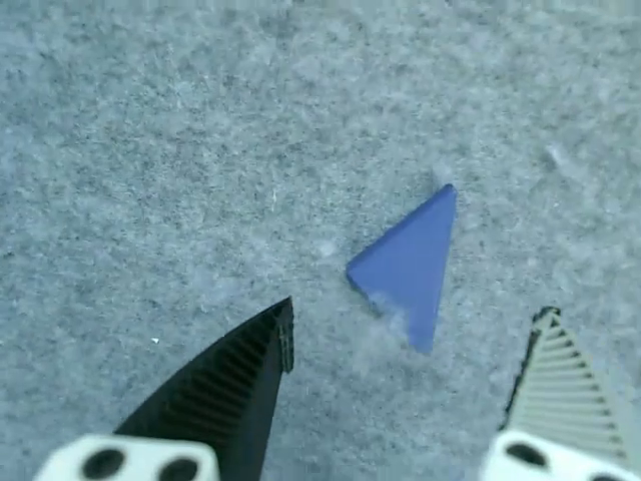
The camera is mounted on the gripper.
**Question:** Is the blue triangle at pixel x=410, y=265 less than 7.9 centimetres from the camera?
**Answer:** no

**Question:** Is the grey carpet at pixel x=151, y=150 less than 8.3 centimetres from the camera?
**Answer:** no

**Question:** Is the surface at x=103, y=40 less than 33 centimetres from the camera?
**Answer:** yes

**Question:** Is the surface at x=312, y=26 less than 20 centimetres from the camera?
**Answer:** yes

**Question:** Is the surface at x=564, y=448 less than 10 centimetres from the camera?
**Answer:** yes

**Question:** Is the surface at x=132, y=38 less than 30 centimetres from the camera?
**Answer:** yes

